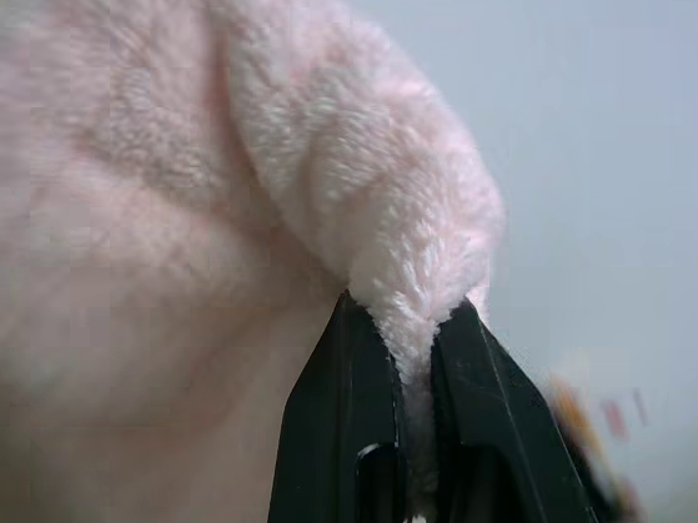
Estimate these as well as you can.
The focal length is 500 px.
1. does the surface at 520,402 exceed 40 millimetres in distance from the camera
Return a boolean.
True
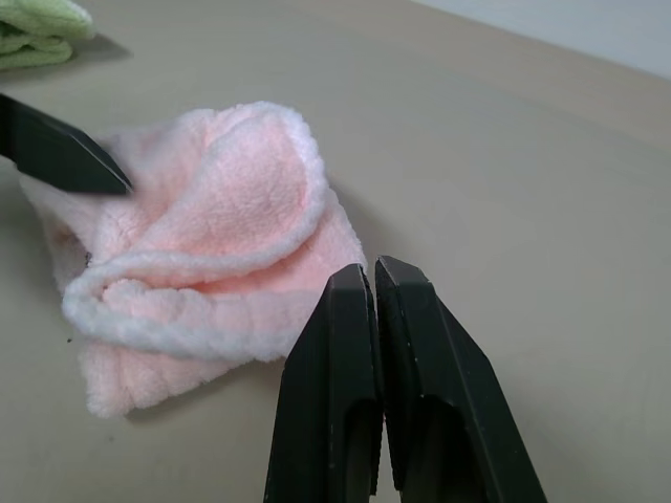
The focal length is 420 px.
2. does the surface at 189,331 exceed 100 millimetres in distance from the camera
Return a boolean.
True
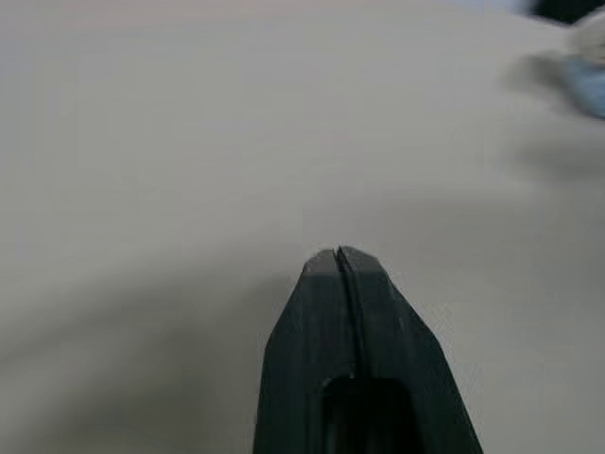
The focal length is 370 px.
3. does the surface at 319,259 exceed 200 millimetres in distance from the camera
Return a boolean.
False
